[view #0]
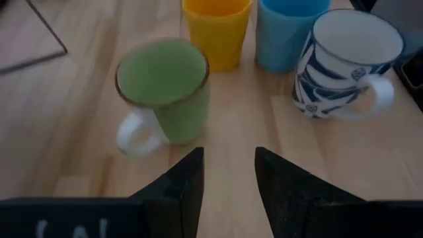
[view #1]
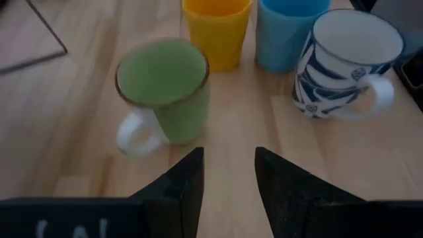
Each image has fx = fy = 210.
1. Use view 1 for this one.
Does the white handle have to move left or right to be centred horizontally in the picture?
left
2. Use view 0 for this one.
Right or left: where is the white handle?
right
